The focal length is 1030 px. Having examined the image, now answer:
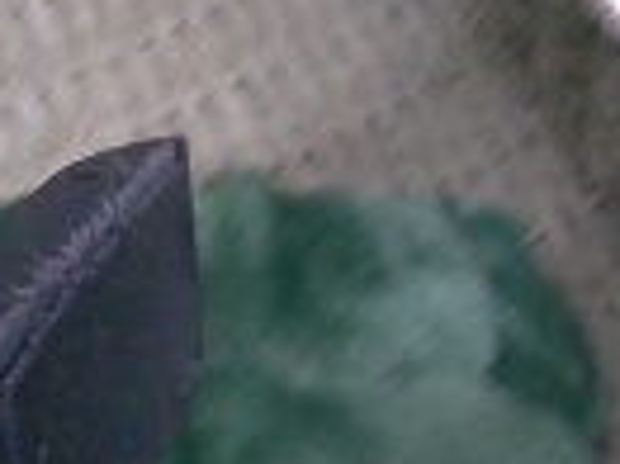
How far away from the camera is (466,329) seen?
18.8 cm

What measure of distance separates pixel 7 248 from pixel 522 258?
0.453ft

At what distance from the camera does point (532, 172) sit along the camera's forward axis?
0.25 metres

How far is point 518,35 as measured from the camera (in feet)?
0.80

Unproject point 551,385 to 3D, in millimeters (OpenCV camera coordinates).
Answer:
(45, 28, 189)

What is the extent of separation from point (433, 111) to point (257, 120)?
4.4 centimetres

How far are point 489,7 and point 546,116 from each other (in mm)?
31

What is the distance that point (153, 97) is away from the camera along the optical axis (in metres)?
0.27

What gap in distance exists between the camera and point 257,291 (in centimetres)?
19.3

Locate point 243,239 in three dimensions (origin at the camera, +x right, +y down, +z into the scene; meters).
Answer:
(-0.011, 0.001, 0.197)

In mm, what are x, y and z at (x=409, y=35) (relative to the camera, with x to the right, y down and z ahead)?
(27, -52, 269)

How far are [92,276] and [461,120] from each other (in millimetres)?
187

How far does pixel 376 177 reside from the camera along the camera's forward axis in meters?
0.25

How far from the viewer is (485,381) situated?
0.605 feet

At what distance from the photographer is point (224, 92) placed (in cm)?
26.9

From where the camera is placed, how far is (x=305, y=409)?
0.18 metres
